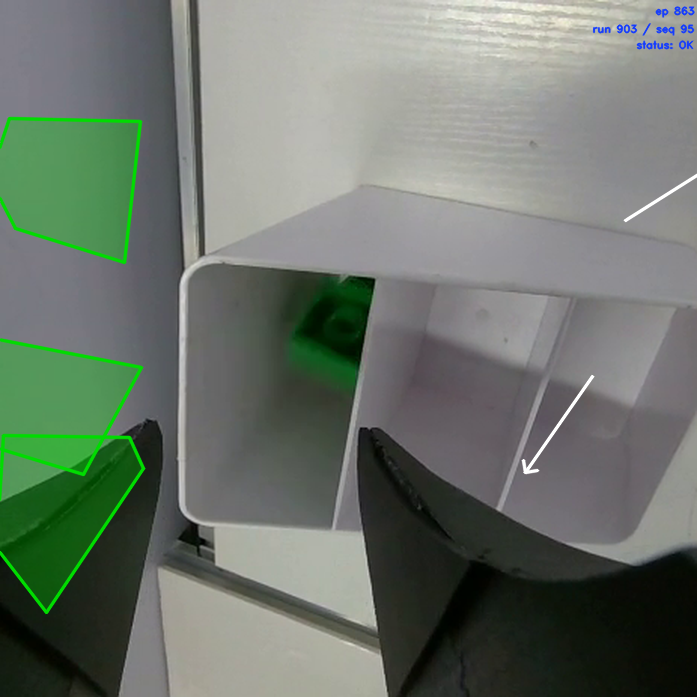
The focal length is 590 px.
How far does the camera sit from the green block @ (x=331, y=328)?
26.4 cm

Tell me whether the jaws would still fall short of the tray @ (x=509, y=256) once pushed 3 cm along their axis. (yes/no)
yes

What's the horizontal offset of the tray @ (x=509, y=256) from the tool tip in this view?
7.6 cm right

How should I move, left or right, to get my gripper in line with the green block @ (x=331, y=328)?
right

